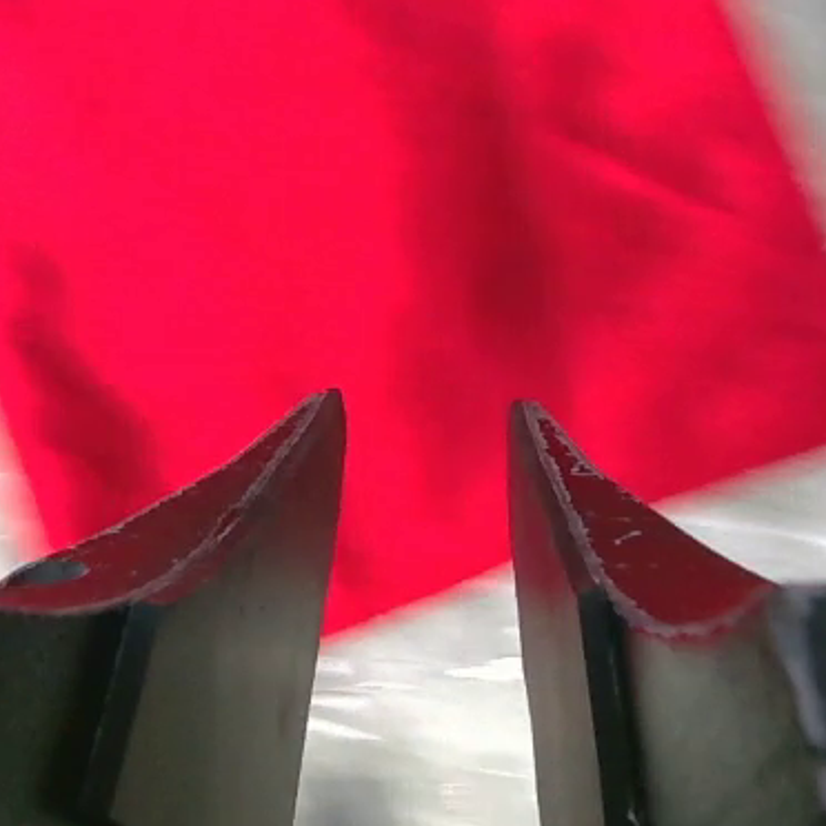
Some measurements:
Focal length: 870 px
L/R of the cloth at [296, 89] w.r.t. gripper: Left.
the cloth at [296, 89] depth along approach from the gripper tips: 11.2 centimeters.
